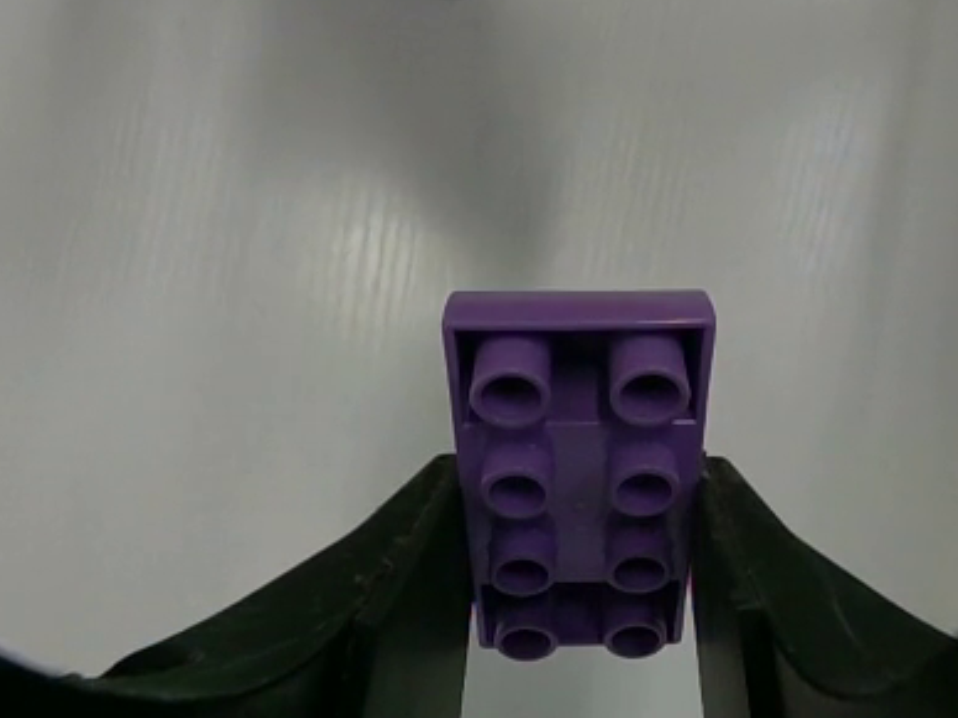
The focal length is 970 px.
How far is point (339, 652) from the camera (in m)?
0.078
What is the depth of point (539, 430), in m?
0.121
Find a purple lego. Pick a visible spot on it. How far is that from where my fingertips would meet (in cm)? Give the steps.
Where the fingertips would meet: pixel (582, 476), depth ≈ 14.9 cm
Purple lego: pixel (576, 386), depth ≈ 12.0 cm
Forward = object depth − fingertip depth = 12.0 − 14.9 = -2.9 cm
Right of the fingertips ≈ 0.1 cm
Down from the fingertips ≈ -1.5 cm
Straight-line distance = √(forward² + right² + down²) = √((-2.9)² + 0.1² + (-1.5)²) = 3.3 cm
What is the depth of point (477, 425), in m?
0.120
